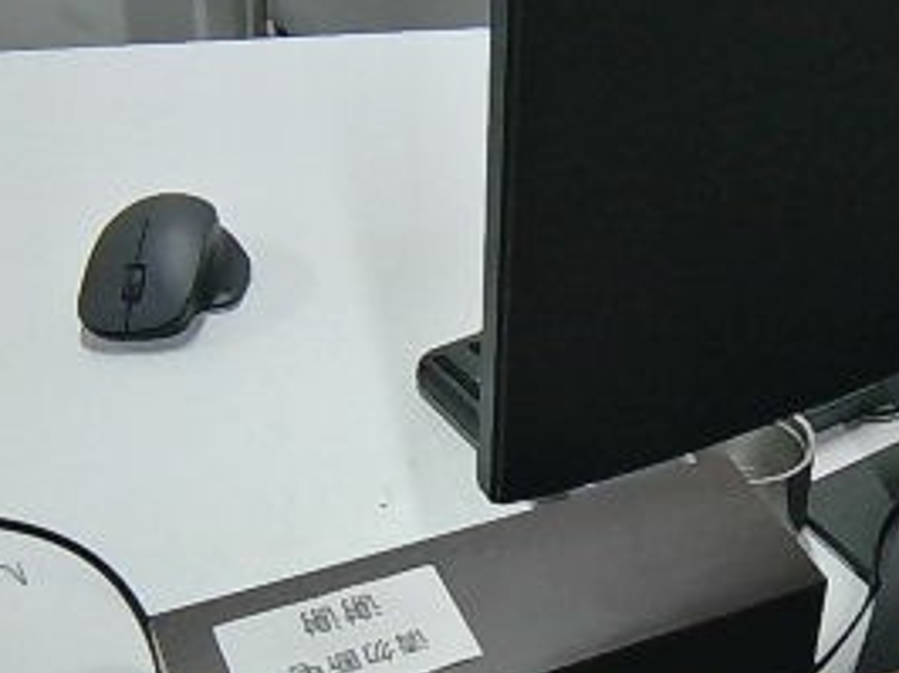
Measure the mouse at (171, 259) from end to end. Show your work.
True size ≈ 8.2 cm
Opposite edges: (79, 309), (225, 231)
Size in the image = √((225 - 79)² + (309 - 231)²) = 166 px
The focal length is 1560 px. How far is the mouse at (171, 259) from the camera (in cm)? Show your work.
Depth = focal length × true size / size in the image = 1560 × 8.2 / 166 = 77.1 cm
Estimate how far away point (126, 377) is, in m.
0.742
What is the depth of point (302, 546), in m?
0.664
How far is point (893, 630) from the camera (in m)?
0.592
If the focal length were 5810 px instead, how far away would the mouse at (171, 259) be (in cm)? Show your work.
Depth = focal length × true size / size in the image = 5810 × 8.2 / 166 = 287.0 cm
